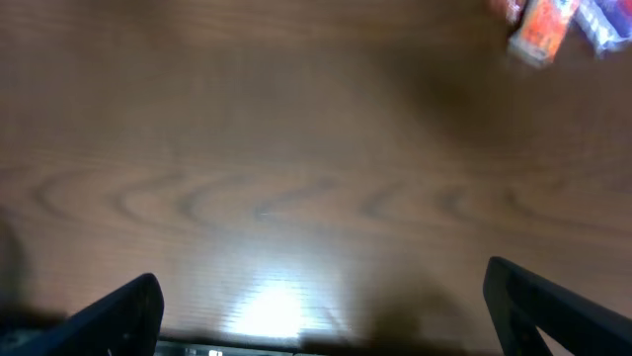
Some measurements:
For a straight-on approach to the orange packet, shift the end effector 25.6 cm to the right and 6.3 cm up.
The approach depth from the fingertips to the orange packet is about 32.8 cm.
